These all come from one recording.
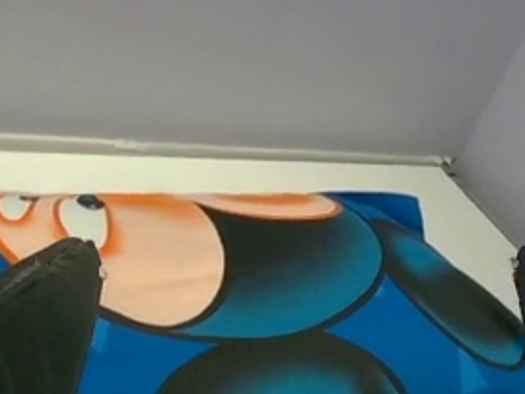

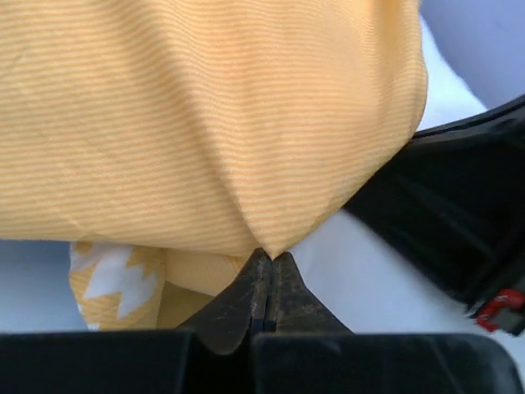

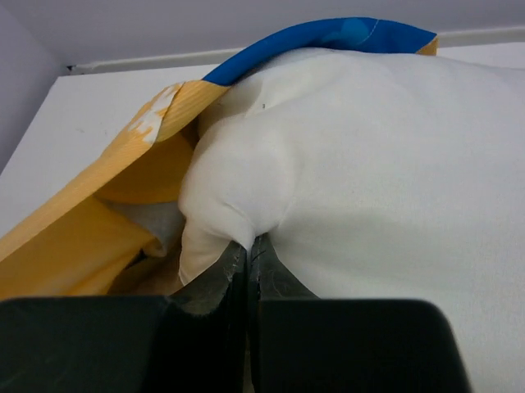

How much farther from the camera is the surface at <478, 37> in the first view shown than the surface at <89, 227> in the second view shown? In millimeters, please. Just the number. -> 933
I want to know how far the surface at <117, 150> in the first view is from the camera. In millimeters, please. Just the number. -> 900
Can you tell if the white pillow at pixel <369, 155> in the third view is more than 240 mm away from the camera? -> nope
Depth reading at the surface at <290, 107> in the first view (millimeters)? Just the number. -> 1001
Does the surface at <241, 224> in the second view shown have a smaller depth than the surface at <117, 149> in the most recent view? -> yep
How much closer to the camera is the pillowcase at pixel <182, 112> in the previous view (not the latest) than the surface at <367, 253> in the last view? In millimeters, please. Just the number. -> 31
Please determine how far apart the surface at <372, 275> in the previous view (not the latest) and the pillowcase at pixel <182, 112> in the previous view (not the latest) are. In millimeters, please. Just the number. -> 105
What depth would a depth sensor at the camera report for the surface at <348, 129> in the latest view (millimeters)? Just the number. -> 180
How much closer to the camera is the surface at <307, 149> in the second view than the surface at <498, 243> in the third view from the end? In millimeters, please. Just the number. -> 900
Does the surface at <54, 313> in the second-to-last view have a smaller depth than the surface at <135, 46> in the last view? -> yep
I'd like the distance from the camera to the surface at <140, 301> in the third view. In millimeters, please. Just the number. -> 34
